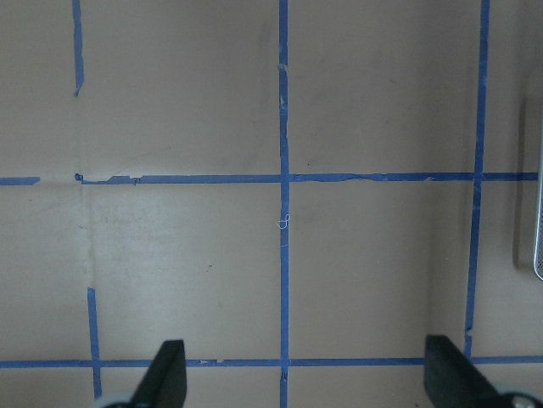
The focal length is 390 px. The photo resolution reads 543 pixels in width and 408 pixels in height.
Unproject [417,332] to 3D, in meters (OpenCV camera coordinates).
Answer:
(0.185, 0.165, 0.507)

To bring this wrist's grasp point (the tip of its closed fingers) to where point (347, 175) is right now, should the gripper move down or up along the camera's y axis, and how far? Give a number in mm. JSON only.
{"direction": "up", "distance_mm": 93}

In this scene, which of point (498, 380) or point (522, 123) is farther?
point (498, 380)

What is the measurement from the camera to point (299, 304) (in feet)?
1.648

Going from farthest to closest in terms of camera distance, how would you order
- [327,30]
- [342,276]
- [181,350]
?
1. [342,276]
2. [327,30]
3. [181,350]

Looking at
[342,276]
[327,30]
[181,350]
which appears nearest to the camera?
[181,350]

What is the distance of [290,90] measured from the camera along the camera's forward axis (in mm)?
471

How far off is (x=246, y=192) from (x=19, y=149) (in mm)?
280

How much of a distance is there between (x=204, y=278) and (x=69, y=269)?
16.9cm

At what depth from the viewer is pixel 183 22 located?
0.461 m

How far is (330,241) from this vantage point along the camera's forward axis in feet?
1.617

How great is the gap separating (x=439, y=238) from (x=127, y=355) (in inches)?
16.74

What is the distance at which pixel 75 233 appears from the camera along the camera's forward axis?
49.1cm

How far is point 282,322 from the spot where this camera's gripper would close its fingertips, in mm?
357

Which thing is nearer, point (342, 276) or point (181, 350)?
point (181, 350)

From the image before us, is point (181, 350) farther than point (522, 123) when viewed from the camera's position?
No

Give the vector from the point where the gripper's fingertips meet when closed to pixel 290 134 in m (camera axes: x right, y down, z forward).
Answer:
(0.009, -0.141, 0.317)

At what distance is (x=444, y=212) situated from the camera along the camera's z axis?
488 millimetres

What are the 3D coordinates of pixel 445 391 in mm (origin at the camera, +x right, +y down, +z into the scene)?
(56, 61, 128)

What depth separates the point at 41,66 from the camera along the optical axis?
0.467 metres

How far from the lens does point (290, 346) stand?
1.669 ft

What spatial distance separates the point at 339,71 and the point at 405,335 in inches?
13.38

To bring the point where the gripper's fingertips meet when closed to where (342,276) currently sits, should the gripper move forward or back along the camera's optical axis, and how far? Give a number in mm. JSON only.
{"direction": "forward", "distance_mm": 338}

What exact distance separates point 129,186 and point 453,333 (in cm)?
45.0

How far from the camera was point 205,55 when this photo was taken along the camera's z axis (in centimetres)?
46.6

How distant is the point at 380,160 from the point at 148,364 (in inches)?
15.45

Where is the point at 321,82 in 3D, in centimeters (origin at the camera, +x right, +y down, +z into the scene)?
(5.8, -14.5, 46.9)
